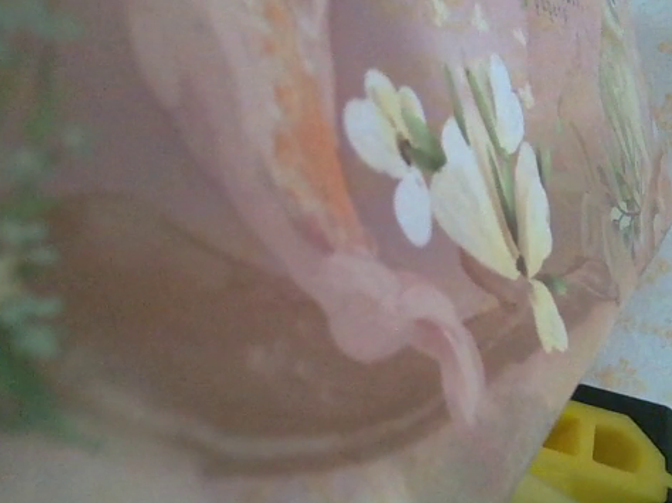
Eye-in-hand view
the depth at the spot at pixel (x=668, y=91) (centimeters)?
About 51.9 centimetres from the camera.
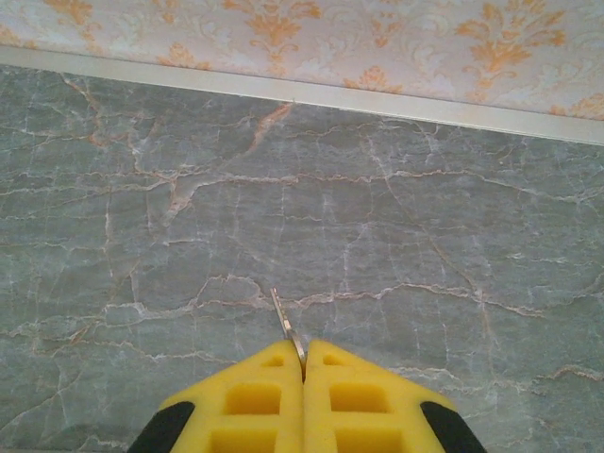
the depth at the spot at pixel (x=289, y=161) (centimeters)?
About 21.9 centimetres from the camera.
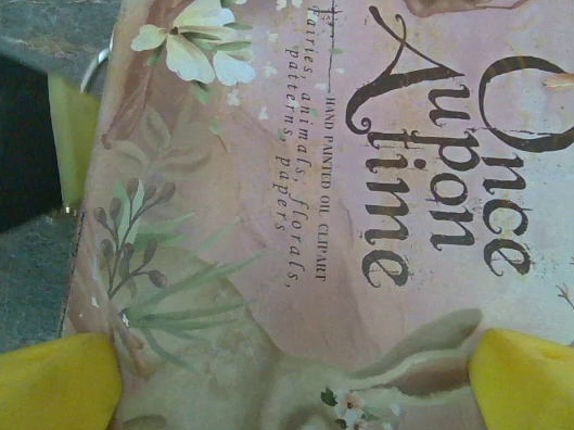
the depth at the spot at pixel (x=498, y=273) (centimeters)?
About 10.0 centimetres from the camera.
